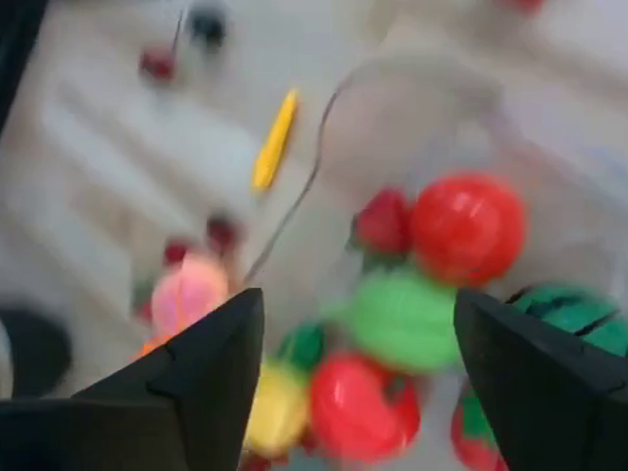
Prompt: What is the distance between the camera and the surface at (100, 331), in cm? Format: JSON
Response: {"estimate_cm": 36}

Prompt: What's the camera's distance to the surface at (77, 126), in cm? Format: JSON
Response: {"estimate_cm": 37}

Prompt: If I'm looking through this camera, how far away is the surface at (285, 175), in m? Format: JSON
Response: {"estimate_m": 0.28}

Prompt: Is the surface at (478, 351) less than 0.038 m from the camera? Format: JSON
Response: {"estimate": false}

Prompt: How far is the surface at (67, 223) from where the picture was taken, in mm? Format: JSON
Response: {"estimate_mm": 376}

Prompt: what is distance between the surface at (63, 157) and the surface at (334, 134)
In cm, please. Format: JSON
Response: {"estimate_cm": 26}

